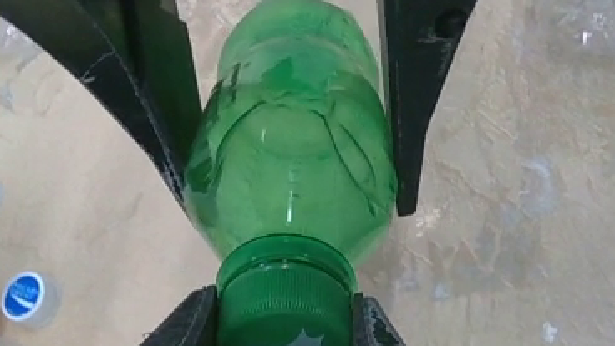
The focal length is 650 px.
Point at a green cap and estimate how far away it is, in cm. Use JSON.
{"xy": [284, 331], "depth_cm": 13.1}
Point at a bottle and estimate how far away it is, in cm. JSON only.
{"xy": [293, 167], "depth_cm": 16.1}
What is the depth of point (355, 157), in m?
0.170
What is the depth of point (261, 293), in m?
0.132
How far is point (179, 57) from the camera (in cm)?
19.9
